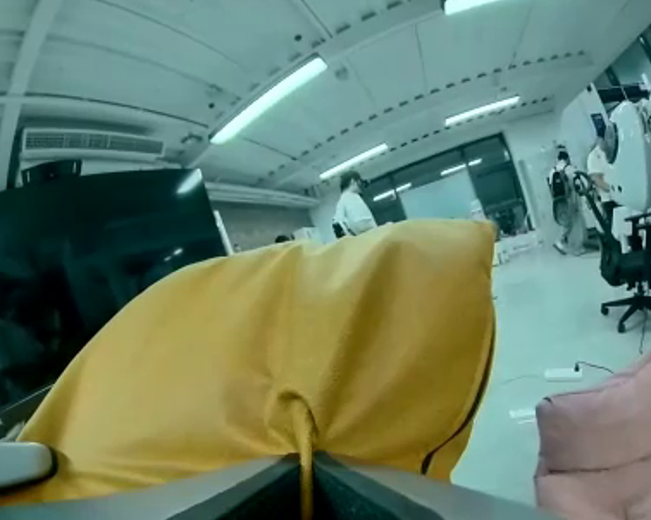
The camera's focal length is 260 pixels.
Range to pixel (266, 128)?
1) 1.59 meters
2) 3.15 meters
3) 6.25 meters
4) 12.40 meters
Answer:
2)
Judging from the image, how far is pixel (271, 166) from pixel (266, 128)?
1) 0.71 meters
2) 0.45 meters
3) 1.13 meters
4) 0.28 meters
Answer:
3)
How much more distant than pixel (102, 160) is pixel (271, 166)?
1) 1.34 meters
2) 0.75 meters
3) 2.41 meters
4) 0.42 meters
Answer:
3)
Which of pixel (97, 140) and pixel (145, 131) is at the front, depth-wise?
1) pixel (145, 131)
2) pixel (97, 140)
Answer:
2)
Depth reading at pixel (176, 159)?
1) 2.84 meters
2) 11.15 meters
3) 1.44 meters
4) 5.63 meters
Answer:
1)
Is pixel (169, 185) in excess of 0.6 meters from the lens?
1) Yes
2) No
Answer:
1)
